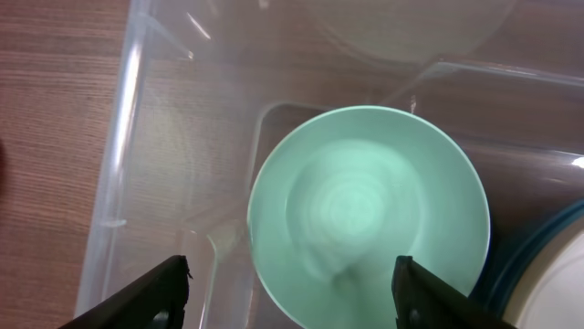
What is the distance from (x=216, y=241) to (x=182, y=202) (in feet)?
0.13

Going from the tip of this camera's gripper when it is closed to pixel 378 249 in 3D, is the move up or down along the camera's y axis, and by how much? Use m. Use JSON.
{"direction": "down", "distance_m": 0.019}

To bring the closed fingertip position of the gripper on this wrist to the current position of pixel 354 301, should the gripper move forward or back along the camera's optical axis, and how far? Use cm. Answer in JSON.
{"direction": "forward", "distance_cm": 7.7}

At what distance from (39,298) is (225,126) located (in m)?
0.19

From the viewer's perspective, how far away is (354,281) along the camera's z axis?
0.592 ft

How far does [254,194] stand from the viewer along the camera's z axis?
0.14m

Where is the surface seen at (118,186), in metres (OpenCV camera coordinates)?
(-0.131, 0.016, 0.221)

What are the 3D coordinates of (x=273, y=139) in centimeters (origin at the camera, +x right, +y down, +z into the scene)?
(-1.4, -1.9, 21.5)

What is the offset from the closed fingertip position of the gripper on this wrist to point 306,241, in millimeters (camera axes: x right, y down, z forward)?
(9, 14, 90)

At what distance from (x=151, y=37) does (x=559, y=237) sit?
0.28 meters

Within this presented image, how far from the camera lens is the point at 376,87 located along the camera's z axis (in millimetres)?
212

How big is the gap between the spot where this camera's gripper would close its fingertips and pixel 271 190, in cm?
7.2

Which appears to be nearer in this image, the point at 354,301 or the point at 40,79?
the point at 354,301

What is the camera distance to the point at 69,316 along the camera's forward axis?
0.727 ft

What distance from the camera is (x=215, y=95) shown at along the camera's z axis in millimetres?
219

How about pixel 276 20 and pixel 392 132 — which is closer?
pixel 392 132

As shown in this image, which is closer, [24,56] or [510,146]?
[510,146]

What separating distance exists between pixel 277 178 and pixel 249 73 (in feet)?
0.31

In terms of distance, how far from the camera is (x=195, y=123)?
8.62 inches

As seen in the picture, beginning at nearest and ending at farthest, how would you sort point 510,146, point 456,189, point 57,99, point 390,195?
1. point 456,189
2. point 390,195
3. point 510,146
4. point 57,99

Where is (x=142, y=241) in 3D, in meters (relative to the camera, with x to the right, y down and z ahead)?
(-0.111, 0.057, 0.219)

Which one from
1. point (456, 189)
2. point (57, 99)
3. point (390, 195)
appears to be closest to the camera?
point (456, 189)

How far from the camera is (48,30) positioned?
0.23 metres

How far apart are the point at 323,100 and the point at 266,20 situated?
0.07m

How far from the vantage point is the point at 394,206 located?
0.18 metres

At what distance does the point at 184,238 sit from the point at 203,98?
0.341 ft

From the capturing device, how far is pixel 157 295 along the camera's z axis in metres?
0.08
